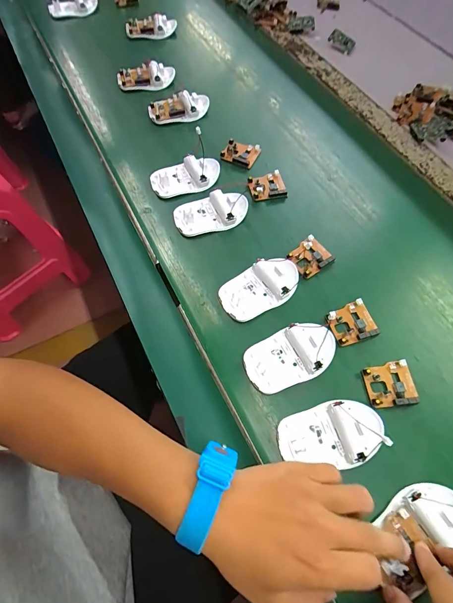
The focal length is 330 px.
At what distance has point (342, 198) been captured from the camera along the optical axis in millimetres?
465

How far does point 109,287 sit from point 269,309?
99.2 cm

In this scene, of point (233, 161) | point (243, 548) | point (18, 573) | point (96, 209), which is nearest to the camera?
point (243, 548)

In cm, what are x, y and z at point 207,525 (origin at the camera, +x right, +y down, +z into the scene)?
(-1.3, 15.2, 22.3)

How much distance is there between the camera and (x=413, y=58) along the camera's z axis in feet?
2.025

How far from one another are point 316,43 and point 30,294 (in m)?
1.117

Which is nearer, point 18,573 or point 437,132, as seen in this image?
point 18,573

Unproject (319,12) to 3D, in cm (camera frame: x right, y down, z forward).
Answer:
(20.7, -64.3, 72.9)

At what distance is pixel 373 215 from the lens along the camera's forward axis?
0.453 metres

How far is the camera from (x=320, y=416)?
0.321m

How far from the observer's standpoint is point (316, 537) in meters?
0.220

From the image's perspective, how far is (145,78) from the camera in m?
0.579

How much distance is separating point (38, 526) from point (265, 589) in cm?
28.0

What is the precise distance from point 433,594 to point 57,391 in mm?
314

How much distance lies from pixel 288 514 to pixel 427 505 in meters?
0.140

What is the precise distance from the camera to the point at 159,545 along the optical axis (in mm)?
469

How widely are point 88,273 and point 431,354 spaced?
3.762 feet

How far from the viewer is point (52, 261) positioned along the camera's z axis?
3.646ft

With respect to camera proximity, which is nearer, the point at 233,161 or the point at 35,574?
the point at 35,574

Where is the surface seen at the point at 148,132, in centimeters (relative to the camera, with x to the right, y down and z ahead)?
(-12.9, -27.9, 54.2)

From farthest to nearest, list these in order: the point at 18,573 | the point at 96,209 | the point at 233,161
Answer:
the point at 233,161, the point at 96,209, the point at 18,573

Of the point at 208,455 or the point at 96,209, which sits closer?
the point at 208,455

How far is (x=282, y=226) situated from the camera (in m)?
0.441
